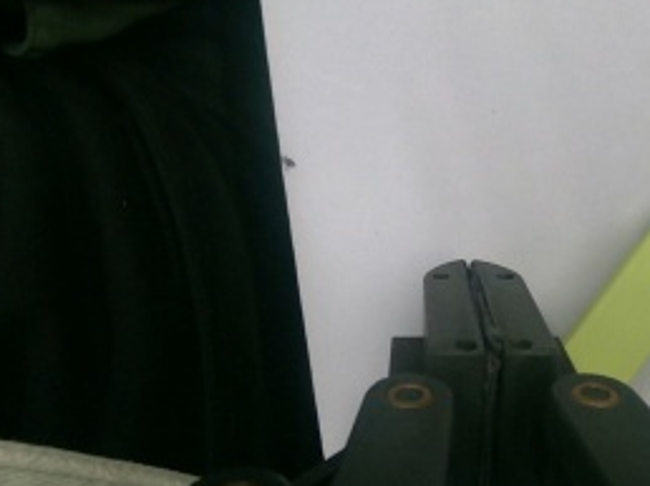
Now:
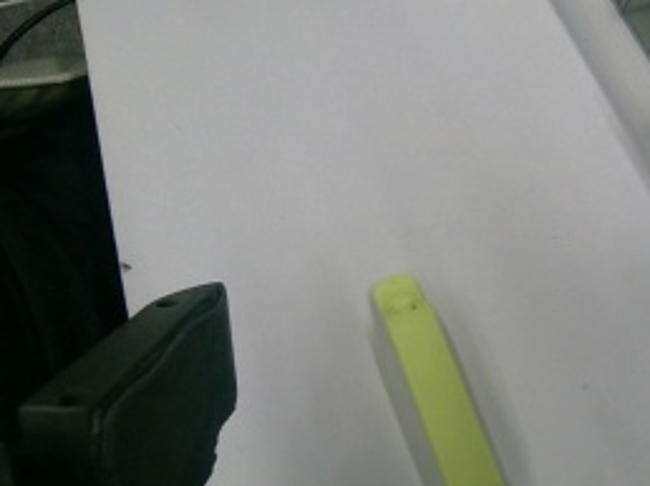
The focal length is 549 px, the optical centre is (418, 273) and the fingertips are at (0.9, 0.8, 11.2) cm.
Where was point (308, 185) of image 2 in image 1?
[531, 69]
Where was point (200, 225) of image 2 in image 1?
[384, 114]
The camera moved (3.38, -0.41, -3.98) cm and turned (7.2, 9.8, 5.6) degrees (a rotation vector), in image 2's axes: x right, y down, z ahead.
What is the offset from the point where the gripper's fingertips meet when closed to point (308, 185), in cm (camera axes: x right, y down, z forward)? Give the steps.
Match in image 1: (531, 69)
Lens distortion: small
Without the rotation = (531, 69) rotated by (-7.2, -9.8, -5.6) degrees = (417, 142)
Disparity in x = 417 - 308 = 109 px
Pixels from centre = 417 - 418 = -1 px
Depth = (focal length × move right - pixels from centre × move ahead) / disparity = (549 × 3.38 - (-1) × (-3.98)) / 109 = (1855.62 - 3.98) / 109 = 1851.64 / 109 = 17.0 cm
Right of the camera = (x - centre x) × depth / focal length = (308 - 418) × 17.0 / 549 = -3.4 cm
Down from the camera = (y - centre y) × depth / focal length = (185 - 273) × 17.0 / 549 = -2.7 cm
From the fingertips = (right, down, depth) - fingertips = (-3.4, -2.7, 17.0) - (0.9, 0.8, 11.2) = (-4.3, -3.5, 5.8) cm
Between the fingers? no
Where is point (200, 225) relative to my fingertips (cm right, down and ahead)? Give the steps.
Match in image 1: (384, 114)
Lens distortion: small
Without the rotation = (384, 114) rotated by (-7.2, -9.8, -5.6) degrees = (278, 192)
Disparity in x = 278 - 200 = 78 px
Pixels from centre = 278 - 418 = -140 px
Depth = (focal length × move right - pixels from centre × move ahead) / disparity = (549 × 3.38 - (-140) × (-3.98)) / 78 = (1855.62 - 557.2) / 78 = 1298.42 / 78 = 16.6 cm
Right of the camera = (x - centre x) × depth / focal length = (200 - 418) × 16.6 / 549 = -6.6 cm
Down from the camera = (y - centre y) × depth / focal length = (225 - 273) × 16.6 / 549 = -1.5 cm
From the fingertips = (right, down, depth) - fingertips = (-6.6, -1.5, 16.6) - (0.9, 0.8, 11.2) = (-7.5, -2.3, 5.4) cm
Between the fingers? no
